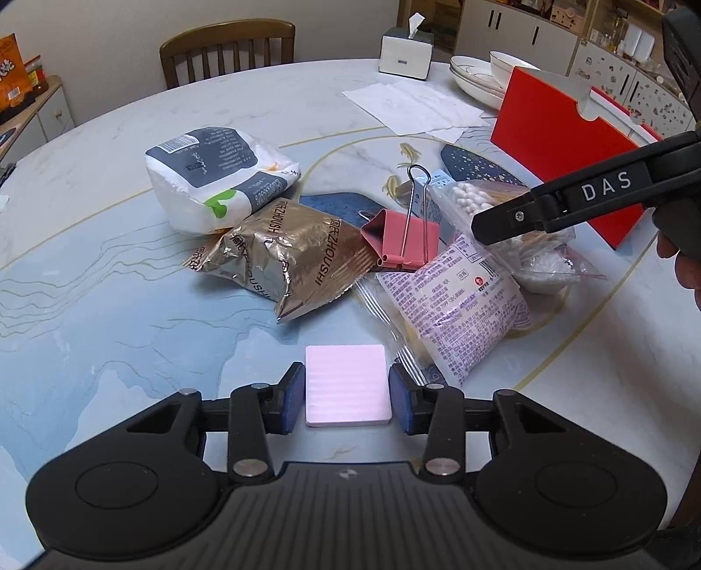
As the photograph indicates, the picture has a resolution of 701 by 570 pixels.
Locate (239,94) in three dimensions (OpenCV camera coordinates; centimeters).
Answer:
(-15.2, -27.9, 38.7)

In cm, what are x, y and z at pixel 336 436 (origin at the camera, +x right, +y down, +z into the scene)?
(-0.5, 7.1, 15.1)

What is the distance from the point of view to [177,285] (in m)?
0.199

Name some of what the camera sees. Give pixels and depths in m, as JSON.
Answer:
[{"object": "chair", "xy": [228, 48], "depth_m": 0.839}, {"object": "purple snack packet", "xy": [465, 298], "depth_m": 0.154}, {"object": "white tissue pack", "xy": [215, 176], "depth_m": 0.199}, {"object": "pink binder clip", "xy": [403, 241], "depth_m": 0.194}, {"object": "gold foil snack bag", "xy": [285, 259], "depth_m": 0.166}]

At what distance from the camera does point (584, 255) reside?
0.820ft

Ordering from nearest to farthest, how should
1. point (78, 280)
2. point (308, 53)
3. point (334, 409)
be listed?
1. point (334, 409)
2. point (78, 280)
3. point (308, 53)

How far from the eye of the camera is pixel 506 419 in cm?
7.6

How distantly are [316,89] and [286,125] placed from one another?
5.02 inches

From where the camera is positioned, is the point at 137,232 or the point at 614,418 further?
the point at 137,232

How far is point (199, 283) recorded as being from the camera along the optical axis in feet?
0.661

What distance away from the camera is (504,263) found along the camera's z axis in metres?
0.168

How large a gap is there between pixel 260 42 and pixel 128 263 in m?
1.054

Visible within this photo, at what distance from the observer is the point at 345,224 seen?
19.9cm

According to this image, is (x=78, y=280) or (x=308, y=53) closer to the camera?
(x=78, y=280)

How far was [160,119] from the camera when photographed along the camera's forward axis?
0.346 m

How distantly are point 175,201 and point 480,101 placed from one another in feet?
1.596

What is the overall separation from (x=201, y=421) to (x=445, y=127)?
399 mm

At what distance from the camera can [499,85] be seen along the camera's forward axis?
416 mm
